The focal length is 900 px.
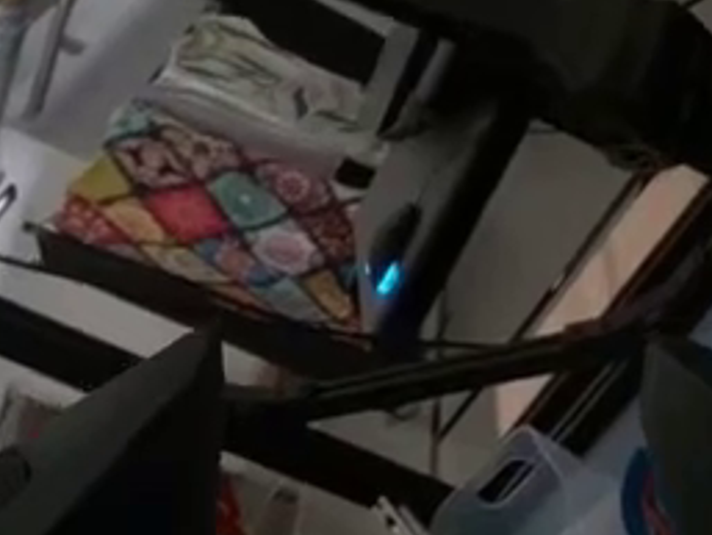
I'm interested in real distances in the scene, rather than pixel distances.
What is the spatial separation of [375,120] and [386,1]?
71.3 centimetres

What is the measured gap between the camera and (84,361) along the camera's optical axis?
2.189ft

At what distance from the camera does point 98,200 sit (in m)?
3.599

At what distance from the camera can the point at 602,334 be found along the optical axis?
1.999ft

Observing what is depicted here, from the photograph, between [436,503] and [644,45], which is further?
[436,503]

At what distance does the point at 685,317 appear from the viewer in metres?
0.589

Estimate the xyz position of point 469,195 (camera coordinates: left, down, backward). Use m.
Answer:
(-0.141, -0.090, -1.116)

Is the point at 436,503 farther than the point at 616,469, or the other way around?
the point at 436,503

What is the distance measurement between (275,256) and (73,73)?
7.023 feet

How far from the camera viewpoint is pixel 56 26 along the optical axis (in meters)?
4.960

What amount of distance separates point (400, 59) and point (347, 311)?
256.2cm

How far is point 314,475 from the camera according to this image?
0.702m

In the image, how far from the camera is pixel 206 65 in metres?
4.856

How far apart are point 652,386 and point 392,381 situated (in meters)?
0.549

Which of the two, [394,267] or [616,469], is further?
[394,267]

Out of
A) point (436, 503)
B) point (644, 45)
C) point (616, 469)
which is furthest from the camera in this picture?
point (436, 503)

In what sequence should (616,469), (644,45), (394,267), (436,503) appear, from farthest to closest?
(394,267) → (436,503) → (616,469) → (644,45)

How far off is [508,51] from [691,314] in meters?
0.212

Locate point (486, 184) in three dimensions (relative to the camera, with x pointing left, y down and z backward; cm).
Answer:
(-16.2, -10.4, -111.5)

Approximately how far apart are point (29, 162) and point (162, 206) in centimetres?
171.2

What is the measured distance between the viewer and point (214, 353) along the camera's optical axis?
0.337 ft

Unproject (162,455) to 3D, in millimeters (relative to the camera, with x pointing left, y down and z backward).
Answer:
(17, 17, -82)

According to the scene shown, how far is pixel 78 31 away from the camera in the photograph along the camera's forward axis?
509.2 centimetres
